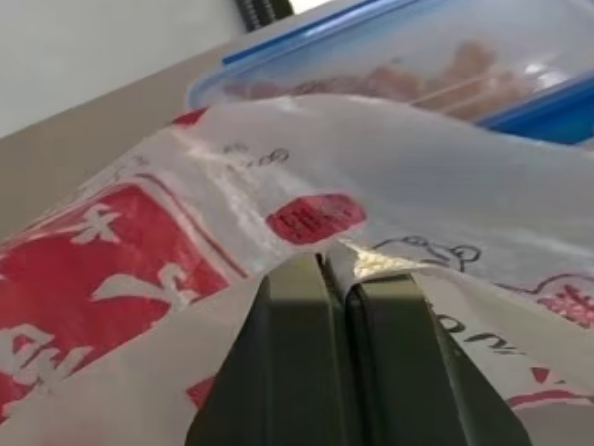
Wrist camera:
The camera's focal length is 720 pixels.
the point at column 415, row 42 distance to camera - 365 mm.
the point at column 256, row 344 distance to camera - 73 mm.
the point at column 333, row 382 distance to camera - 69 mm.
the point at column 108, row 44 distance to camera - 779 mm.
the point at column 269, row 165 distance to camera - 183 mm.
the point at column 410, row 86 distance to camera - 333 mm.
